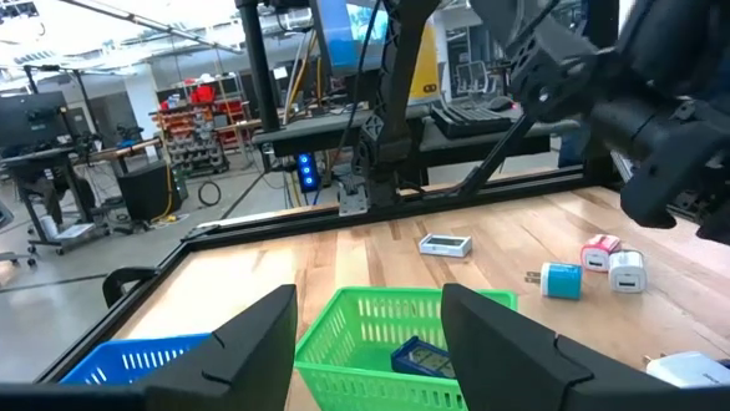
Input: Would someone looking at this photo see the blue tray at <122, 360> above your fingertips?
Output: no
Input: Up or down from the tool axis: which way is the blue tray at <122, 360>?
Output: down
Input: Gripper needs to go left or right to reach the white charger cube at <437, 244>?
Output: right
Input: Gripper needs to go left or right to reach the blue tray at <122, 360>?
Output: left
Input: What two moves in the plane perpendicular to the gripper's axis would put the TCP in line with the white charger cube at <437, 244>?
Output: right: 4.9in / down: 5.9in
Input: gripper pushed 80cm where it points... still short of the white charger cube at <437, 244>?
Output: no
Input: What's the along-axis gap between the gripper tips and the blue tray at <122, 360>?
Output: about 7.5in
